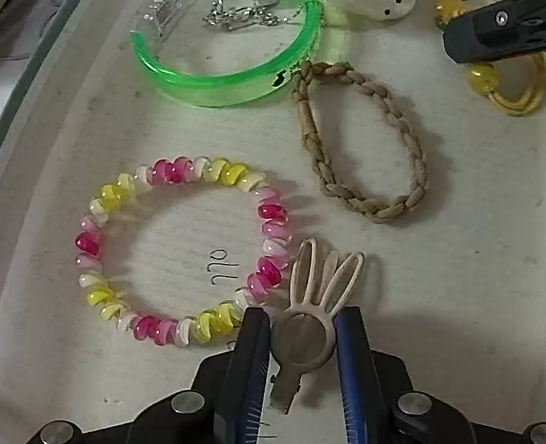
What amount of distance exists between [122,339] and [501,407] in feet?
0.432

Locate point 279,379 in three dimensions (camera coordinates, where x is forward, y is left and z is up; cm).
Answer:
(12.5, -0.2, -4.8)

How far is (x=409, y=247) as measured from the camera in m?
0.140

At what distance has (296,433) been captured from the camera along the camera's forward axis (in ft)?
0.412

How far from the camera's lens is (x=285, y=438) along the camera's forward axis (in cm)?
12.5

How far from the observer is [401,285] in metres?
0.137

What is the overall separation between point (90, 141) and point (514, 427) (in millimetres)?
192

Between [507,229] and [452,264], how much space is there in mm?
27

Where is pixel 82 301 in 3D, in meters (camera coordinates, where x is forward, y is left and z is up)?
(0.142, 0.068, -0.028)

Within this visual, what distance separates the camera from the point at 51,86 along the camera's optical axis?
149 mm

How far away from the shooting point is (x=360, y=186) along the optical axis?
0.146 metres

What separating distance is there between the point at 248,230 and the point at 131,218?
0.138 ft

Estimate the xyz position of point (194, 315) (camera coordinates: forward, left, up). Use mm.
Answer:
(137, 25, -30)

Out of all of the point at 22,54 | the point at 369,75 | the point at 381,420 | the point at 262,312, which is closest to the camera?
the point at 381,420

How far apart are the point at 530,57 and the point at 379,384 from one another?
6.24 inches

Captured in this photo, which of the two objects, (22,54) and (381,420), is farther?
(22,54)

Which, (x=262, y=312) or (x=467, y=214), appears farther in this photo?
(x=467, y=214)

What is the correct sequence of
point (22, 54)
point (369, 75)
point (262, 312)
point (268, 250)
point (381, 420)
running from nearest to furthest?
point (381, 420)
point (262, 312)
point (268, 250)
point (369, 75)
point (22, 54)

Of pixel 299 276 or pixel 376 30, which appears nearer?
pixel 299 276

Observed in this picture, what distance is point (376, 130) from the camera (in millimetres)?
152

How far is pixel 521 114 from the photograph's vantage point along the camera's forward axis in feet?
0.498

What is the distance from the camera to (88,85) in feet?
0.551

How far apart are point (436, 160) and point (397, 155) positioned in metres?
0.015
